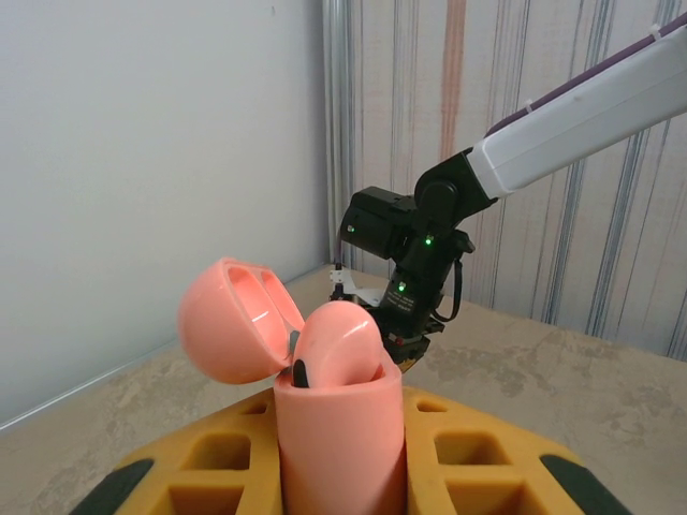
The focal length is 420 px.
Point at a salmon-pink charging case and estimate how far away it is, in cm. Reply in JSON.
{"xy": [239, 315], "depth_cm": 6.1}
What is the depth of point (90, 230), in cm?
62.4
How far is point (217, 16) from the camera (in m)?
0.70
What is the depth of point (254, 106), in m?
0.81
